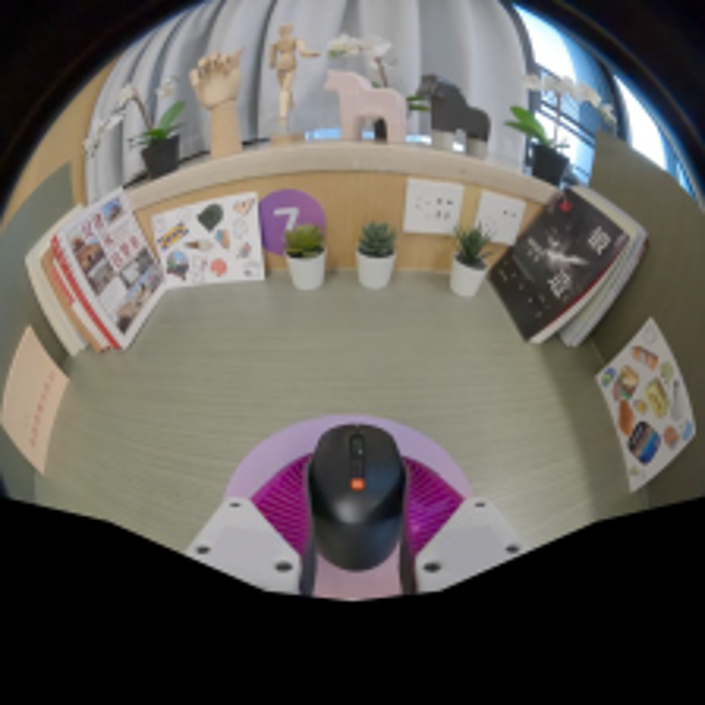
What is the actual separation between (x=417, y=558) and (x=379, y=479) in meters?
0.05

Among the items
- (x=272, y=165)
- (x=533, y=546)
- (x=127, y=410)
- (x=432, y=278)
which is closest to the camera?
(x=533, y=546)

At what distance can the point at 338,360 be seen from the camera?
1.076 feet

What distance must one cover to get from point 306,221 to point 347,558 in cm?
41.9

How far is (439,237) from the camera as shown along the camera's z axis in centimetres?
41.1

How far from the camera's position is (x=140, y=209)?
32.4 centimetres

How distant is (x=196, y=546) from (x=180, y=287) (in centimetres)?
49.6

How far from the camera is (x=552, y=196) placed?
322 millimetres

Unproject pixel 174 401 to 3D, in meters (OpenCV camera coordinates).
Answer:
(-0.217, 0.060, 0.280)

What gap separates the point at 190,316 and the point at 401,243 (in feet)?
1.18

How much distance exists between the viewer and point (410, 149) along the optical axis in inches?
12.08

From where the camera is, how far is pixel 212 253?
40.1 cm

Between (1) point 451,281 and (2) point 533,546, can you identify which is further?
(1) point 451,281

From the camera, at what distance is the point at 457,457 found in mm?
246

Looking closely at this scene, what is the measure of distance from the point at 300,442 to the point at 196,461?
11.6 centimetres

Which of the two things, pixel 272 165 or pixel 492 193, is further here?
pixel 492 193

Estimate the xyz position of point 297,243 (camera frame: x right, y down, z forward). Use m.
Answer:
(-0.081, -0.156, 0.373)

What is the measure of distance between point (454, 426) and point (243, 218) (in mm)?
411

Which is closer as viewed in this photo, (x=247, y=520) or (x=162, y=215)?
(x=247, y=520)

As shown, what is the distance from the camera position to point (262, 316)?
14.92 inches

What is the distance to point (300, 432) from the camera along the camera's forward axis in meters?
0.26

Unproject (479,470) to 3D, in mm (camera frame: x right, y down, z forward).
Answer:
(126, 118, 235)

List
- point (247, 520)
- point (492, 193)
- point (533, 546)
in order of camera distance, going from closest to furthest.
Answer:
point (247, 520) → point (533, 546) → point (492, 193)
